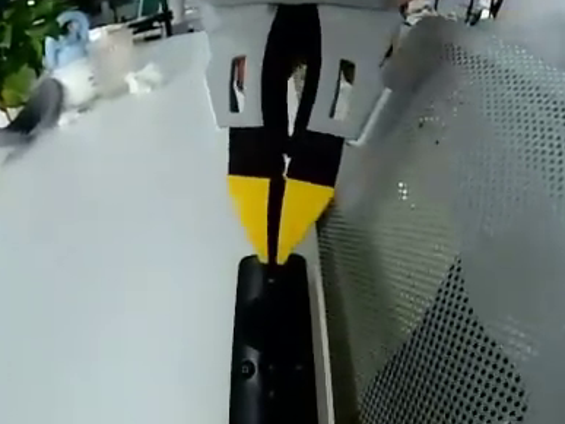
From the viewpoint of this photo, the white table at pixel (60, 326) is 0.147 metres away.
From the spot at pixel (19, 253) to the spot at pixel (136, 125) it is 0.220 metres.
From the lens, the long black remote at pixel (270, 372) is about 0.108 metres away.
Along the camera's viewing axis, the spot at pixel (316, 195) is 0.130 metres out.
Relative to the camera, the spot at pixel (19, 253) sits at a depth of 0.198 metres.
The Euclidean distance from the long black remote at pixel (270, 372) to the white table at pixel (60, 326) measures 0.141 metres.
